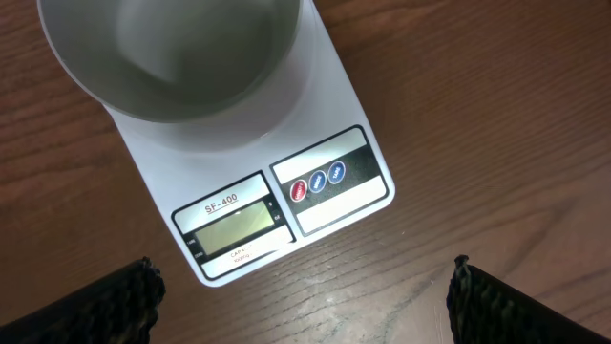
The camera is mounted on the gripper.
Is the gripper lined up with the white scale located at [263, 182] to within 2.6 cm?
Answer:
No.
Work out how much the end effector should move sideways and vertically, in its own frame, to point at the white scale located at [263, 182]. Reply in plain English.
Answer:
The in-plane displacement from the gripper axis to the white scale located at [263, 182] amounts to 2.9 cm left and 2.5 cm down.
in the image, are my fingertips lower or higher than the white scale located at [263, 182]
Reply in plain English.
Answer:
In the image, the fingertips appear lower than the white scale located at [263, 182].
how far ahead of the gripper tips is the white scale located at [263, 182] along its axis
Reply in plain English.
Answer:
The forward distance from the fingertips along the tool axis to the white scale located at [263, 182] is 11.3 cm.
